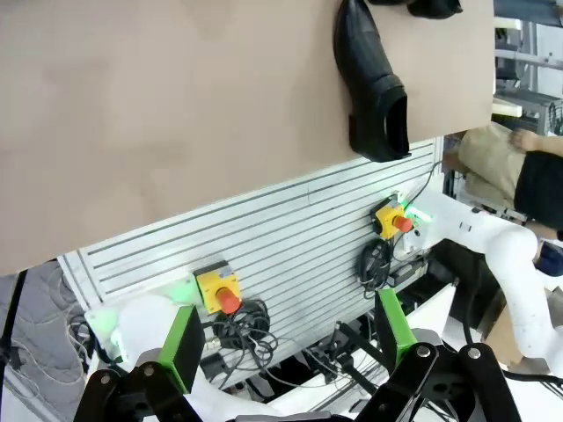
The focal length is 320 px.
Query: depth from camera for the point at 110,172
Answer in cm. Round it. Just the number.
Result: 33
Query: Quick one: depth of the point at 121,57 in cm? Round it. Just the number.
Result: 29
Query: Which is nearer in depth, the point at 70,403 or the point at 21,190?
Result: point at 21,190
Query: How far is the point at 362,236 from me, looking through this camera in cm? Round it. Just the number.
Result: 87
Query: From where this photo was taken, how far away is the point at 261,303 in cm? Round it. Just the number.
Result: 72
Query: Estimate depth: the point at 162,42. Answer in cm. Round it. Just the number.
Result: 31
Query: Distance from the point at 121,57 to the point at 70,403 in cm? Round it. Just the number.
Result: 176
